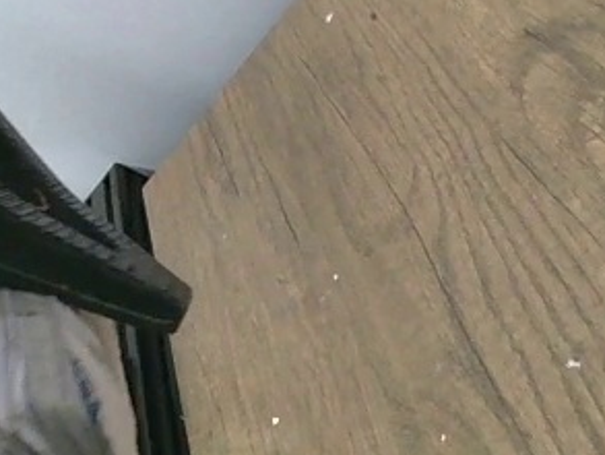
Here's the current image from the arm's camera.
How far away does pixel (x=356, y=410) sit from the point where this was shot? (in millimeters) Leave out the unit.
371
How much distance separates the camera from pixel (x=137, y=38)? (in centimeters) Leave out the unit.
63.3
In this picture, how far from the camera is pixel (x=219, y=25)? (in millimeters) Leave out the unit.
643
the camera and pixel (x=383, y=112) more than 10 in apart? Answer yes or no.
yes
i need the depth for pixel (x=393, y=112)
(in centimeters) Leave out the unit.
43.4
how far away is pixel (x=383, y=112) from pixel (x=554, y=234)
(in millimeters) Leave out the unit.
143
